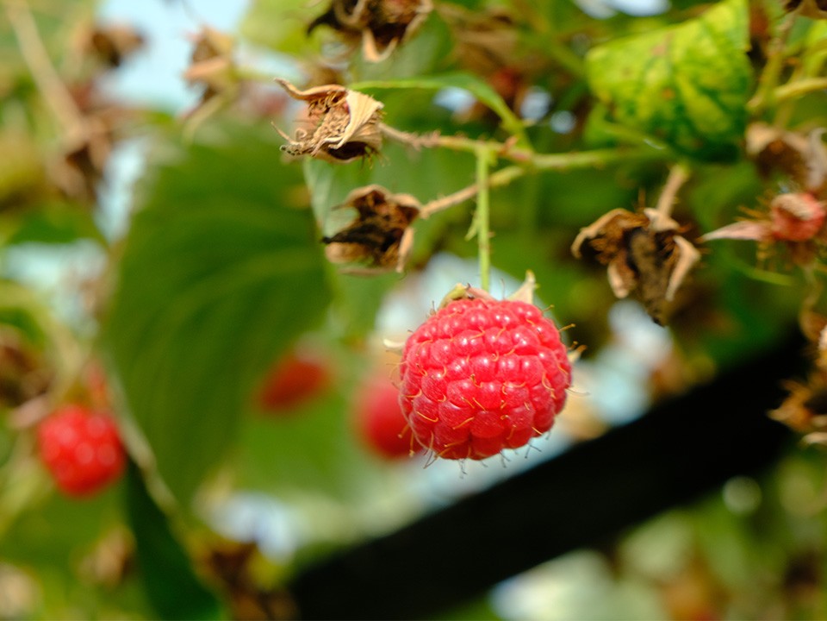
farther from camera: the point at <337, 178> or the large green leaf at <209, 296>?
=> The large green leaf at <209, 296>
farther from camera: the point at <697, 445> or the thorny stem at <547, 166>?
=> The point at <697, 445>
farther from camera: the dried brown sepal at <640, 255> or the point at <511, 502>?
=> The point at <511, 502>
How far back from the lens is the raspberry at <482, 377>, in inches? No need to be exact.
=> 6 in
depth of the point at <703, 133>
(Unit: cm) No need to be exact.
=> 17 cm
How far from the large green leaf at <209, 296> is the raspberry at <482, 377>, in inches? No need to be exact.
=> 4 in
